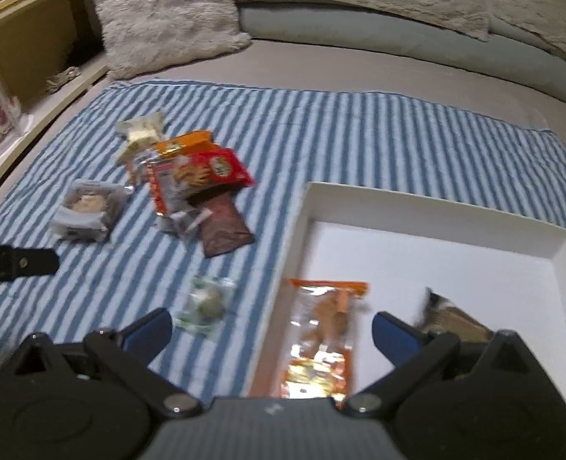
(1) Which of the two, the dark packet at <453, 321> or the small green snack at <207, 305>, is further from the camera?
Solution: the small green snack
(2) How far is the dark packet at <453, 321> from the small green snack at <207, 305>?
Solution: 20.2 cm
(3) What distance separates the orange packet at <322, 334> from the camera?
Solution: 21.6 cm
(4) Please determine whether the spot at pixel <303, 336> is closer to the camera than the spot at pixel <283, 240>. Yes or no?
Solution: yes
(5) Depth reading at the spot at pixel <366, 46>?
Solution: 70.1 cm
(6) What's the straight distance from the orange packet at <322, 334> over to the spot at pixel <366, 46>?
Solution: 77.1 cm
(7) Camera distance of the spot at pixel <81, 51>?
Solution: 72.8 cm
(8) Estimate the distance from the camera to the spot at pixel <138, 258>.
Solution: 29.9 cm
